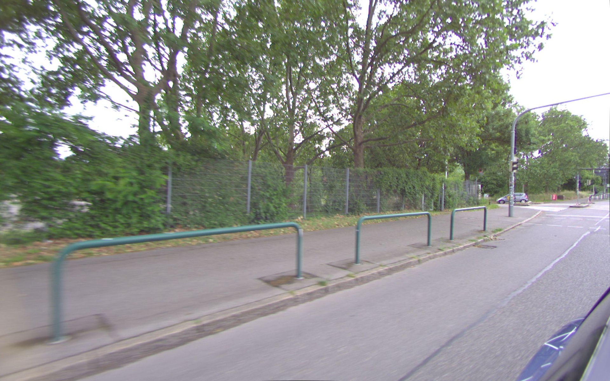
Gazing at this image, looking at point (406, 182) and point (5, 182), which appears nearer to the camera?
point (5, 182)

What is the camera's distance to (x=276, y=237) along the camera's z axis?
27.0ft

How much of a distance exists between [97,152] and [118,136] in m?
1.02

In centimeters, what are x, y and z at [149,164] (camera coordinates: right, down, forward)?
(-379, -53, 790)

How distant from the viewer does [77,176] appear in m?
6.82

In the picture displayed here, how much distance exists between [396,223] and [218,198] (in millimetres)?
6636

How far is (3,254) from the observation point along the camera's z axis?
18.4 ft

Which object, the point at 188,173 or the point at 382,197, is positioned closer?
the point at 188,173

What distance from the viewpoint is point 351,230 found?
9734 mm

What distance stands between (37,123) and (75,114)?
0.95 metres

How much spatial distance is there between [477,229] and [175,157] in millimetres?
9958

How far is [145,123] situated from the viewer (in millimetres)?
9009

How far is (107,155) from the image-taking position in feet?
23.4

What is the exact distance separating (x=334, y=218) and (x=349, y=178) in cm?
274

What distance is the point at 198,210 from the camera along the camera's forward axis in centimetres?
893

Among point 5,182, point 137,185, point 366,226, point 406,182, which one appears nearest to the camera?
point 5,182

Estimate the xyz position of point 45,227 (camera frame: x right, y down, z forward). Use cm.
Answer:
(-529, 82, 654)

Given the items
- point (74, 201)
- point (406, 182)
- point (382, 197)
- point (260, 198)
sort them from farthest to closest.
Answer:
point (406, 182) → point (382, 197) → point (260, 198) → point (74, 201)

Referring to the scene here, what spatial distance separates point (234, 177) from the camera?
9736 mm

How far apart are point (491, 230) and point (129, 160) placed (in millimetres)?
11393

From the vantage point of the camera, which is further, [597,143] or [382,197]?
[597,143]

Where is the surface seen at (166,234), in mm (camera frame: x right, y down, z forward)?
(-3304, 1139, 7783)

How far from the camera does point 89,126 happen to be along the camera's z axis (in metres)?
7.18
